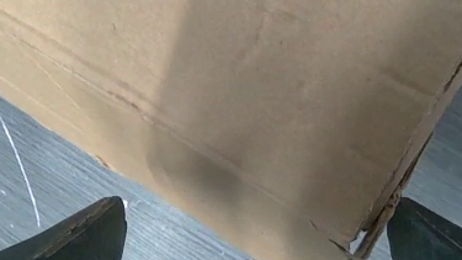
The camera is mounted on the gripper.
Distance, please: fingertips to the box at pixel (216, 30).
About 0.055m from the box at pixel (216, 30).
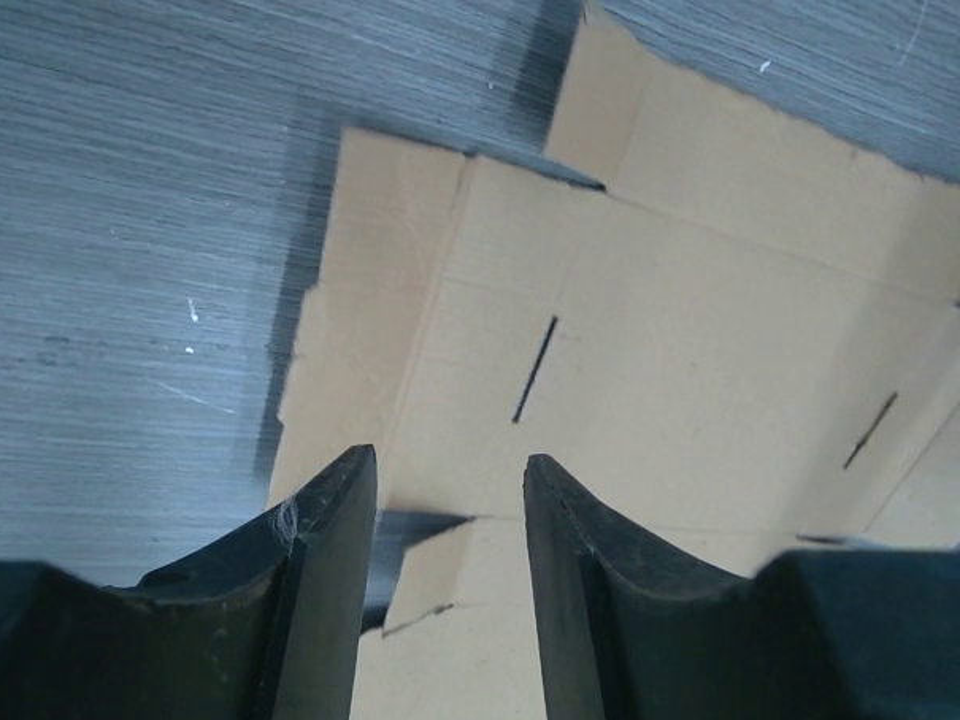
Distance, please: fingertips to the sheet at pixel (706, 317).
About 0.232m from the sheet at pixel (706, 317).
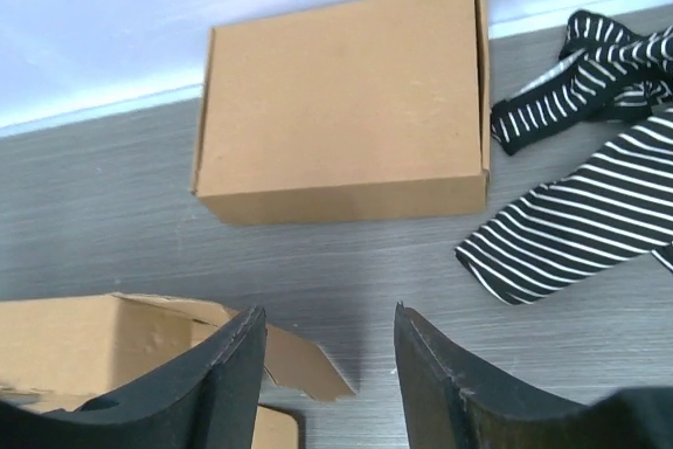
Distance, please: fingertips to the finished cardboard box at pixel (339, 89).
About 0.305m from the finished cardboard box at pixel (339, 89).
